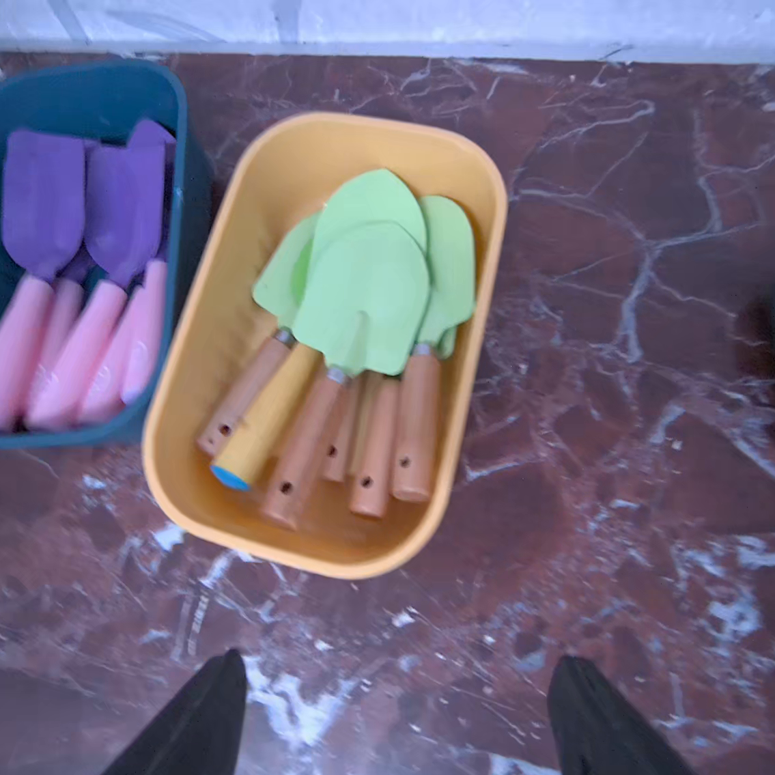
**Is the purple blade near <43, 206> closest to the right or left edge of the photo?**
left

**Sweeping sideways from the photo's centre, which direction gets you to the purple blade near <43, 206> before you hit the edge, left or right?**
left

